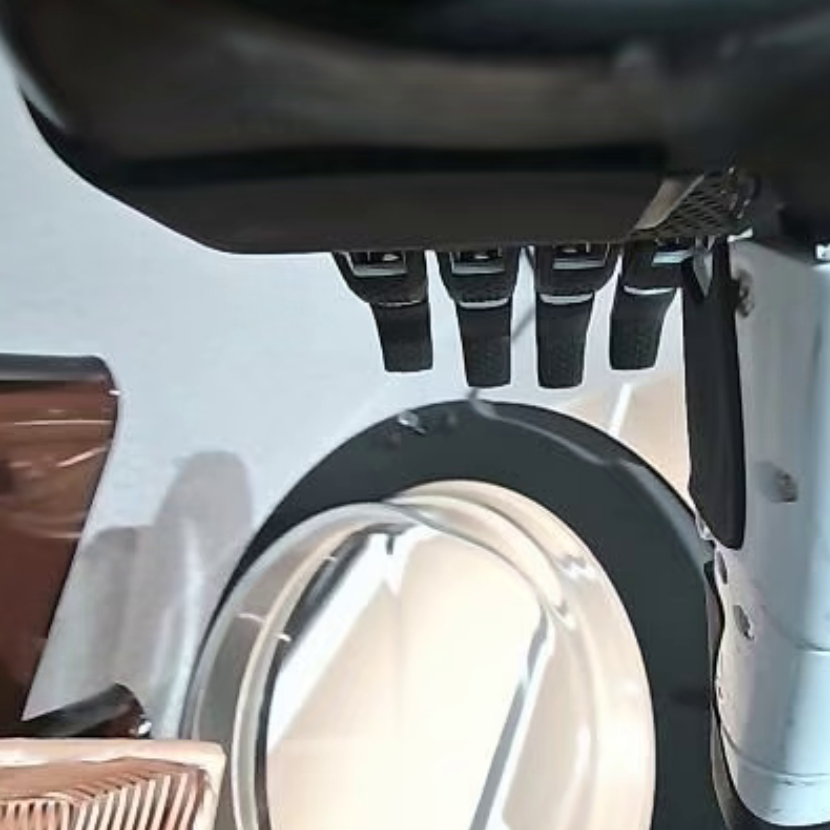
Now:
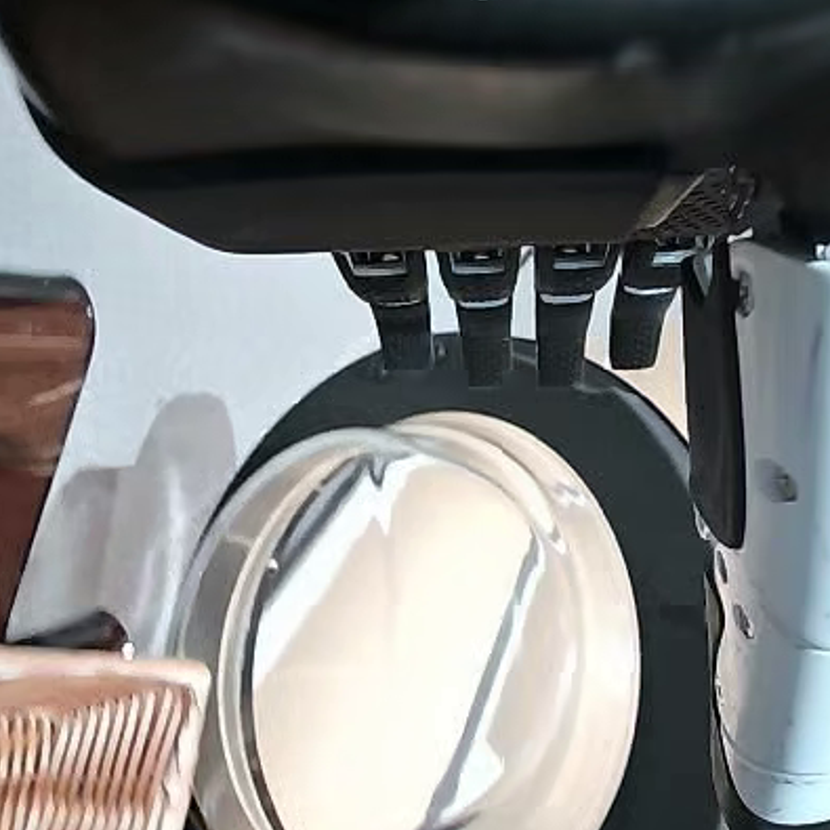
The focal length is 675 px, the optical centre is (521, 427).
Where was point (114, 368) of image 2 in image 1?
[136, 430]
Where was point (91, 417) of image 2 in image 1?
[113, 479]
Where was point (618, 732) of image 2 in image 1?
[637, 815]
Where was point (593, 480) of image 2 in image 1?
[604, 551]
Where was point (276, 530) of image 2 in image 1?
[287, 604]
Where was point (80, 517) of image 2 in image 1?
[102, 577]
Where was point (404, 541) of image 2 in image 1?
[417, 614]
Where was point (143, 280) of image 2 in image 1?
[165, 343]
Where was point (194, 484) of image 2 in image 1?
[211, 543]
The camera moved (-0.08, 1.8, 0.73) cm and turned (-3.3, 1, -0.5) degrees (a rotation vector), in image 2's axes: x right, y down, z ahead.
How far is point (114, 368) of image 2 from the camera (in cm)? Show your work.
Same point in image 1: (136, 430)
Lens distortion: small
Corrected for the turn = (136, 430) rotated by (3.3, -1, 0.5) degrees = (120, 387)
Shift in y = 387 - 368 = 19 px
Pixels from centre = 387 - 427 = -40 px
Depth = (focal length * move down - pixels from centre * move ahead) / shift = (675 * 1.8 - (-40) * 0.73) / 19 = (1215 - (-29.2)) / 19 = 1244.2 / 19 = 65.5 cm
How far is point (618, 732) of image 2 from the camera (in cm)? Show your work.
Same point in image 1: (637, 815)
Lens distortion: small
Corrected for the turn = (637, 815) rotated by (3.3, -1, 0.5) degrees = (618, 765)
Shift in y = 765 - 732 = 33 px
Pixels from centre = 765 - 427 = 338 px
Depth = (focal length * move down - pixels from centre * move ahead) / shift = (675 * 1.8 - 338 * 0.73) / 33 = (1215 - 246.74) / 33 = 968.26 / 33 = 29.3 cm
